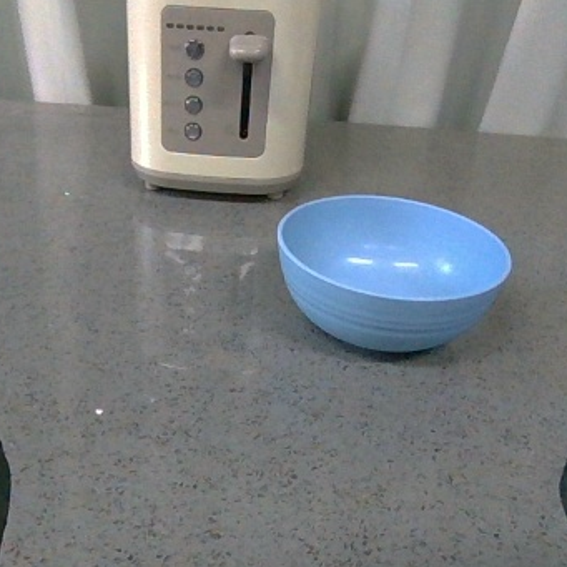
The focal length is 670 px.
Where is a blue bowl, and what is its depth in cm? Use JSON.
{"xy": [396, 271], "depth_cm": 44.9}
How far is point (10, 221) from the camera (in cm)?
52.6
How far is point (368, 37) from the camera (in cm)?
74.2
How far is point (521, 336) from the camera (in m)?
0.410
